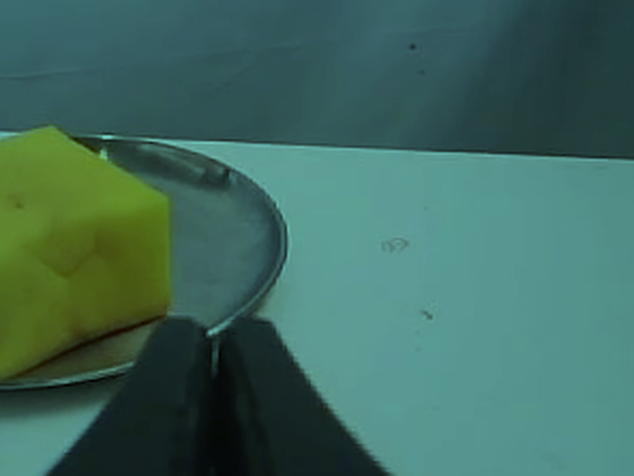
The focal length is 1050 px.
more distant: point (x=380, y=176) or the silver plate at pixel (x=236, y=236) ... point (x=380, y=176)
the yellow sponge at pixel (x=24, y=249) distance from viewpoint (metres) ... 0.455
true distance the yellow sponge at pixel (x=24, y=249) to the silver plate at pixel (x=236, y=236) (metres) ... 0.149
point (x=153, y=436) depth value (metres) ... 0.088
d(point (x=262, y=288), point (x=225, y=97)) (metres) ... 0.750
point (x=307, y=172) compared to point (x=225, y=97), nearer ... point (x=307, y=172)
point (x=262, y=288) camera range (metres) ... 0.523
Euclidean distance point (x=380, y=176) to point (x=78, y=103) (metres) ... 0.650
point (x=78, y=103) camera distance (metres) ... 1.231
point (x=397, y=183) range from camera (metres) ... 0.673
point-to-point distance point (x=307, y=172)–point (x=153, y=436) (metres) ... 0.592
